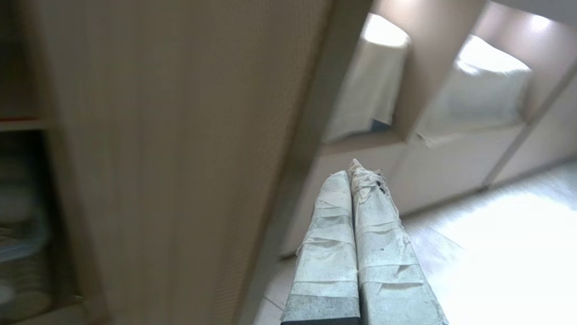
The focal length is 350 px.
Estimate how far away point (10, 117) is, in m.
0.51
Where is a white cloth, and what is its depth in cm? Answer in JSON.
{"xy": [375, 73], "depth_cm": 91.6}
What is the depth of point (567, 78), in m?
1.48
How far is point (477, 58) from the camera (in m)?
1.17
